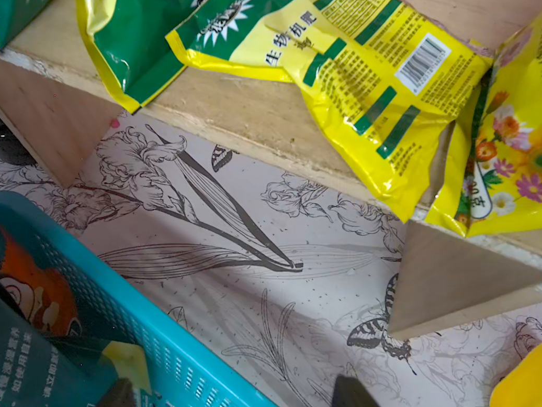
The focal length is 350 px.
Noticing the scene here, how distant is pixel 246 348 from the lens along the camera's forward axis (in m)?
0.340

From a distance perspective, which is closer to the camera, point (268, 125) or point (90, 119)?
point (268, 125)

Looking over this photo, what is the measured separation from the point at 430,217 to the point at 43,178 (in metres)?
0.401

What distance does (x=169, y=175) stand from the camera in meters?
0.407

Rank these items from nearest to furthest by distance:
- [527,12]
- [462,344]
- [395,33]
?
[395,33] < [527,12] < [462,344]

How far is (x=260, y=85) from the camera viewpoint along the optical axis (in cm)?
19.6

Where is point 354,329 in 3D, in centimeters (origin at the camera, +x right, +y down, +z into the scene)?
(8.1, 11.5, 36.1)

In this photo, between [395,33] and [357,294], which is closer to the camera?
[395,33]

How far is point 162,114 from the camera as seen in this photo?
188 millimetres

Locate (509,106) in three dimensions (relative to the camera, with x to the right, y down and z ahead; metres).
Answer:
(0.102, -0.039, 0.163)

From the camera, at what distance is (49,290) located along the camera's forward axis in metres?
0.254

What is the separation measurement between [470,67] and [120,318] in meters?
0.286

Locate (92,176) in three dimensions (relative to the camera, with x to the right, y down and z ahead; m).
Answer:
(-0.211, -0.030, 0.395)

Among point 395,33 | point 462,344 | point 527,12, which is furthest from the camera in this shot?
point 462,344

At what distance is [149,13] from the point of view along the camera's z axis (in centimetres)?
17.6

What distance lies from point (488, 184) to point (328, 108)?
0.077m

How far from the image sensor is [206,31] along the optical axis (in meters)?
0.183

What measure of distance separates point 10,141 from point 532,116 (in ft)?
1.434

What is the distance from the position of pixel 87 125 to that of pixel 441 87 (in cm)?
35.1

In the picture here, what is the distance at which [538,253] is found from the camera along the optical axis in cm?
17.3

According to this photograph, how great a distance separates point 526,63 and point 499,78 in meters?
0.018

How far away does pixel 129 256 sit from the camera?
0.362m

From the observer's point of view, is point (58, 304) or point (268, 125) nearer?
point (268, 125)
